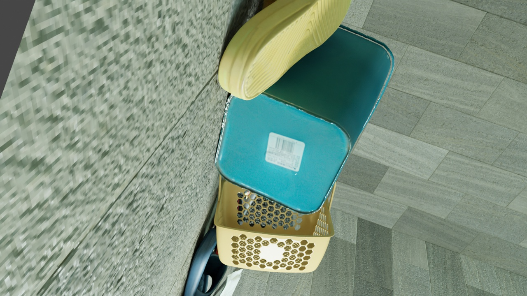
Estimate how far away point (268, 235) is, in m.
0.548
